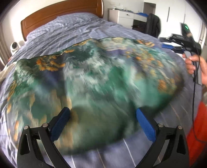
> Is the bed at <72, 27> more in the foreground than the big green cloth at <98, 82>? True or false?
false
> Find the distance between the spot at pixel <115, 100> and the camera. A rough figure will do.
12 cm, roughly.
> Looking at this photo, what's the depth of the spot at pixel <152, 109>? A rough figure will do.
Roughly 11 cm from the viewpoint.
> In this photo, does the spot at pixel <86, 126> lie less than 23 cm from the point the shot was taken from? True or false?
true
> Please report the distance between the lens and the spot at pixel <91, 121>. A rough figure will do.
10 cm or so.
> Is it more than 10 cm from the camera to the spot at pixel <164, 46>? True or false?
true
